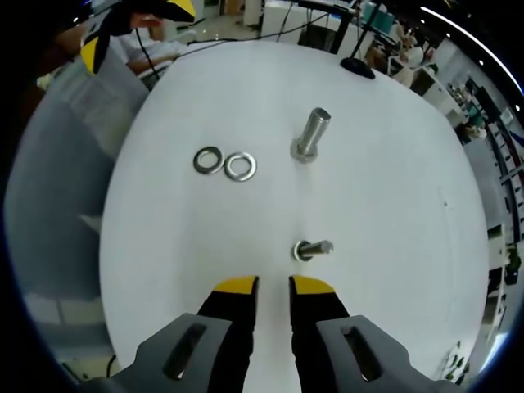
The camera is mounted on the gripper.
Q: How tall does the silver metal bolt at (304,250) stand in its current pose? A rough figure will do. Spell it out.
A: Six centimetres
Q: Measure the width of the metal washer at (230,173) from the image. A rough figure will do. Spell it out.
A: Three centimetres
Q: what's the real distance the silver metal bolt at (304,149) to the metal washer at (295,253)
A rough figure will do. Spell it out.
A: Eleven centimetres
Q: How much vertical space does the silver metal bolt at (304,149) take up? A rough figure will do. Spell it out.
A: Seven centimetres
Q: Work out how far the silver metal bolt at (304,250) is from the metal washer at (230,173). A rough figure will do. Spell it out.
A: Eleven centimetres
